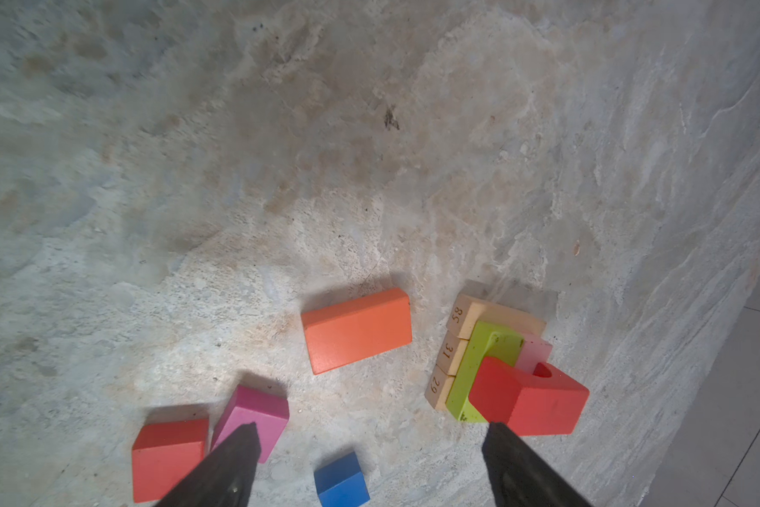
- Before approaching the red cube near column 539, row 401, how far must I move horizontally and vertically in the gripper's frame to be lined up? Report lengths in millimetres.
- 93 millimetres to the right / 42 millimetres down.
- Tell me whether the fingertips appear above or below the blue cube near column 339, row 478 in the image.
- Above.
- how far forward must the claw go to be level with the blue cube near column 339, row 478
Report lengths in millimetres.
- ~50 millimetres.
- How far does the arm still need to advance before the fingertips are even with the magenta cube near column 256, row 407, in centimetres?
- ~4.5 centimetres.
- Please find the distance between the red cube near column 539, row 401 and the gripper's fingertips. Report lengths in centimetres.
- ~11.3 centimetres.
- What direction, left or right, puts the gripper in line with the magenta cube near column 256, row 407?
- Left.
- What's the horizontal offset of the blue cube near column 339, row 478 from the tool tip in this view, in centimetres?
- 1.9 centimetres to the left.
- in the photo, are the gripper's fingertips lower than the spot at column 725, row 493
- No.
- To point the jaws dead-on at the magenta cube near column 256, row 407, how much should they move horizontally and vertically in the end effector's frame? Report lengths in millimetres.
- 59 millimetres to the left / 38 millimetres down.
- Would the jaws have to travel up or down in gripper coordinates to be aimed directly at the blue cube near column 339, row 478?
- Down.
